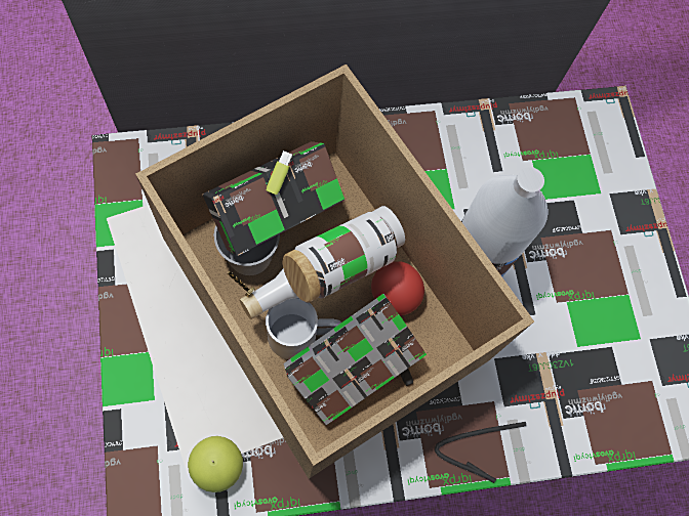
**Question:** Distance of the mug near (294, 327) from the lens? Use millimeters.
**Answer:** 1092 mm

**Question:** How much distance separates the camera from the jar near (339, 257)? Use millimeters.
**Answer:** 919 mm

**Question:** Work out how far the bottle near (508, 216) is from the camera's viewpoint. Use millimeters.
**Answer:** 890 mm

**Question:** How far back from the lens is the point at (128, 13)? Use millimeters.
**Answer:** 1168 mm

**Question:** Can you tell how much farther the camera is from the point at (35, 214) than from the point at (371, 304)? Use millimeters.
**Answer:** 992 mm

**Question:** Give me the depth of the point at (0, 129). Use millimeters.
**Answer:** 2084 mm

**Question:** Pick the nearer of the point at (395, 361) and the point at (9, 505).
**Answer:** the point at (395, 361)

**Question:** How far back from the lens is the point at (177, 218)? Use millimeters.
**Answer:** 1074 mm

